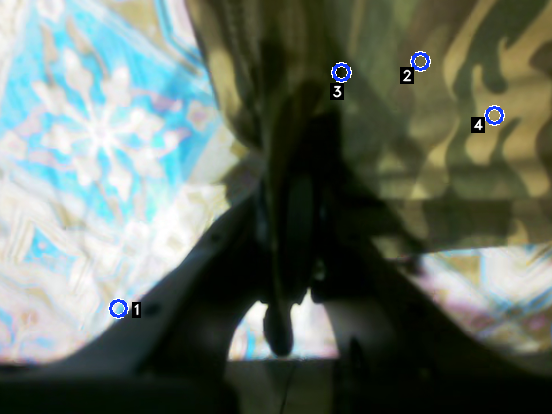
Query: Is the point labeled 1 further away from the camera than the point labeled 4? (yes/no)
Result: yes
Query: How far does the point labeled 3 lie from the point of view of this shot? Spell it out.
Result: eleven centimetres
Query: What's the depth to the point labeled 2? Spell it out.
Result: ten centimetres
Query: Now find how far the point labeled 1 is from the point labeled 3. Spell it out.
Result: eighteen centimetres
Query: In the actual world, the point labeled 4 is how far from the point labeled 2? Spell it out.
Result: four centimetres
